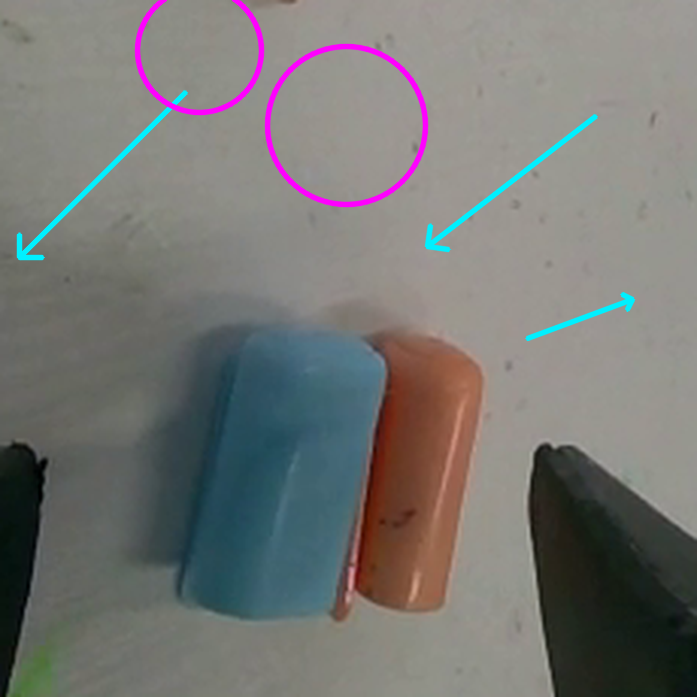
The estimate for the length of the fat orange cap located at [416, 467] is 4 cm.
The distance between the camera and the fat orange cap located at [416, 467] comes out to 18 cm.
